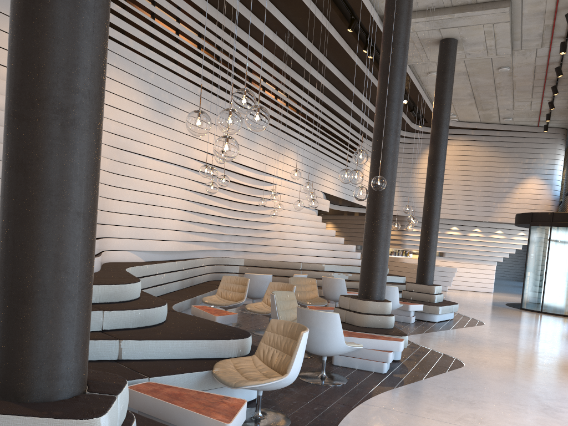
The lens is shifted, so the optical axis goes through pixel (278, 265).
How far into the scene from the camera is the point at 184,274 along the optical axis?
29.4ft

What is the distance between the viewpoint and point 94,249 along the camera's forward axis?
7.00ft

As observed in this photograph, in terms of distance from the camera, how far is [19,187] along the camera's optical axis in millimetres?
1900

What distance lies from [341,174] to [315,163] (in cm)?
800

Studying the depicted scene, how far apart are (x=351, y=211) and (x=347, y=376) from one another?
13.8 meters

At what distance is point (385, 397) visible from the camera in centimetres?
472

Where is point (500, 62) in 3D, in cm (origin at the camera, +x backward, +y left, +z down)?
(-1186, -538, -493)

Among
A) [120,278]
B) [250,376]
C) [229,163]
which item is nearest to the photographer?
[250,376]

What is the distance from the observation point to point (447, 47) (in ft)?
34.3

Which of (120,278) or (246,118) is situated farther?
(120,278)

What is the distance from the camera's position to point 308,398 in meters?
4.52

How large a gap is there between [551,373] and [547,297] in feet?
26.3

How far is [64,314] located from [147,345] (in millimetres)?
2004

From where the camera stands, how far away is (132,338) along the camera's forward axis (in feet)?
12.8

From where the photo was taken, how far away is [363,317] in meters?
6.54

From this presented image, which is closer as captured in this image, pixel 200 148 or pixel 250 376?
pixel 250 376

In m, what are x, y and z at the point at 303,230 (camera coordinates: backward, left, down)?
(-12.33, -0.64, -0.89)

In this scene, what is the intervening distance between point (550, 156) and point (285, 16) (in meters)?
12.3

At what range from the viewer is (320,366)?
18.8 ft

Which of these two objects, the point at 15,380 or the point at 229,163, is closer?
the point at 15,380

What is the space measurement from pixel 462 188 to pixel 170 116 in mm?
13254

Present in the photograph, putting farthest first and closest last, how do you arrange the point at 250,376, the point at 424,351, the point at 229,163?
the point at 229,163 → the point at 424,351 → the point at 250,376

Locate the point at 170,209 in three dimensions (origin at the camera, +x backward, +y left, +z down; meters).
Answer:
(-8.05, 1.78, -0.92)
